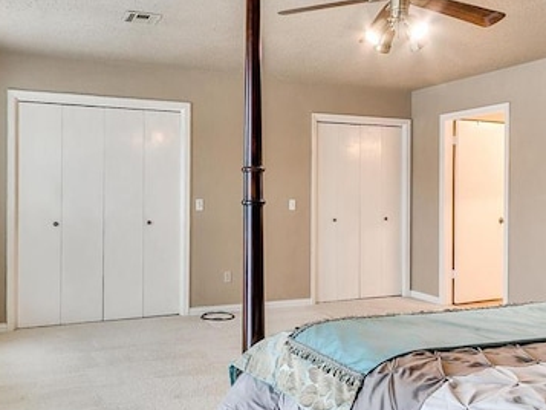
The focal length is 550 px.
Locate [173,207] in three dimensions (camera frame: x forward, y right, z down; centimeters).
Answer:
(520, -95, 2)

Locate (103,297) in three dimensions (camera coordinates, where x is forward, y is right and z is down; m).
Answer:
(4.96, -1.54, 0.84)

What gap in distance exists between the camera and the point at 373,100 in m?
6.05

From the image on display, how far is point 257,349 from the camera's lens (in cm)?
186

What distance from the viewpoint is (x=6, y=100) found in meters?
4.53

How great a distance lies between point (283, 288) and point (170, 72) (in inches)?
94.9

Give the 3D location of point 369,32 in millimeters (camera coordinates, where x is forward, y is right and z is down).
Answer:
(2901, 504, -905)

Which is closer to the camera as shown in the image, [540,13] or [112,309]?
[540,13]

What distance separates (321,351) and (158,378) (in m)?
2.20

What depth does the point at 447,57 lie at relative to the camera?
4635 millimetres

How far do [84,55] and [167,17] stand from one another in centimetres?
138

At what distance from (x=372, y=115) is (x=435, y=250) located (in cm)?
159

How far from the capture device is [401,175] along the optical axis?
6.26m

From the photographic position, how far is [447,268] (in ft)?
19.1

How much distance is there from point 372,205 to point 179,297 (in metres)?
2.33

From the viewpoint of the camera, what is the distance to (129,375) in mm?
3548

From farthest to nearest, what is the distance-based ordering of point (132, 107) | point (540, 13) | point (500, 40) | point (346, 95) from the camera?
point (346, 95)
point (132, 107)
point (500, 40)
point (540, 13)

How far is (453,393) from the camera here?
1228mm

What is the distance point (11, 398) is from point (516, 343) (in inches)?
109

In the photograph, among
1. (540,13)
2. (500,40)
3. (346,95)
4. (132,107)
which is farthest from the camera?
(346,95)

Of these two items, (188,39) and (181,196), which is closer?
(188,39)

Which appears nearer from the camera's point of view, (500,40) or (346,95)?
(500,40)

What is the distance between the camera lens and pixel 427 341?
1566mm
